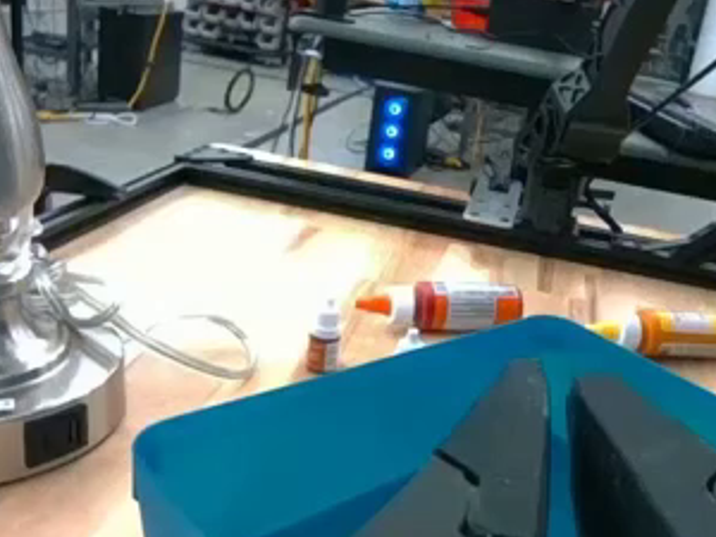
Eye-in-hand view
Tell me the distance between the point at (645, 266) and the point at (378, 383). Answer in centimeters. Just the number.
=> 54.0
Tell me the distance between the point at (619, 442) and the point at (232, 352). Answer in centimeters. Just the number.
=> 51.3
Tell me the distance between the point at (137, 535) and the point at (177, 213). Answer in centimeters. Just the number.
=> 46.6
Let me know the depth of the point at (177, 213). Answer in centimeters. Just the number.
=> 81.0
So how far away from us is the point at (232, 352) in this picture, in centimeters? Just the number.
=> 57.5
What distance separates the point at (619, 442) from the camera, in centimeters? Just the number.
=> 7.6
